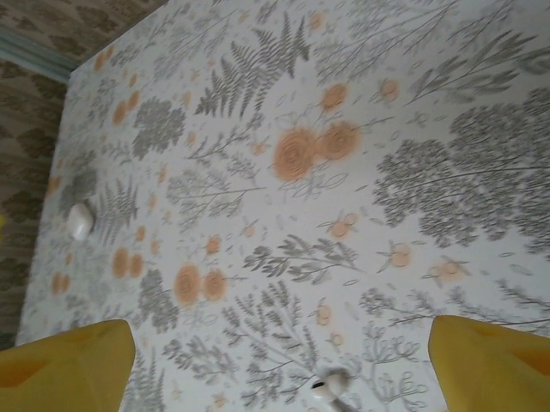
If you measured straight from the spot at pixel (298, 363) to the spot at pixel (357, 136) with a ruler, what would you get? Measure in inches. Roughly is fine.
Approx. 7 inches
If you measured straight from the spot at pixel (478, 112) to the spot at pixel (104, 382) with a ruler, what would you get? Measure in inches. Roughly is fine.
Approx. 9 inches
If you measured straight from the spot at pixel (388, 52) to the spot at pixel (396, 226) with a ruler, what would you get? Measure in inches. Roughly is fine.
Approx. 5 inches
Find the distance between the spot at pixel (104, 382) and the camera. Measure in inches. Roughly is fine.
Approx. 3 inches
